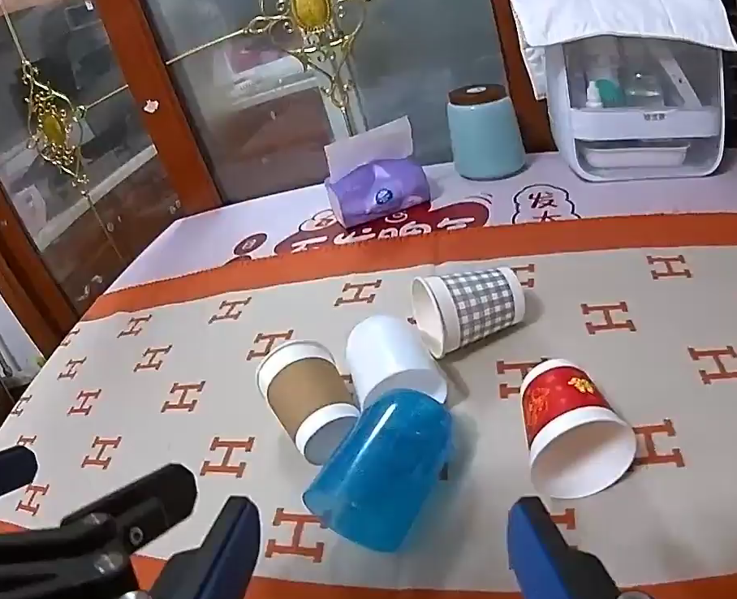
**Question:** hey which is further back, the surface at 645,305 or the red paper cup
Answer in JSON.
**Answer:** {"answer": "surface at 645,305"}

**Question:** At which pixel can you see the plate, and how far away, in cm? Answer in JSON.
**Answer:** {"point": null, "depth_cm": null}

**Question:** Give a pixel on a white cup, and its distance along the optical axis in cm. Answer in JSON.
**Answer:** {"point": [392, 357], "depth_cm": 37.5}

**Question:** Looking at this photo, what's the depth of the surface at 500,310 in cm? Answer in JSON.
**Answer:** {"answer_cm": 41.9}

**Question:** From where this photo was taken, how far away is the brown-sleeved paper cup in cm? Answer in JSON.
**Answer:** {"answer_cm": 36.2}

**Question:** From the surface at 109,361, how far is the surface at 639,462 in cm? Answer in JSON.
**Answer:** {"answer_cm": 63.5}

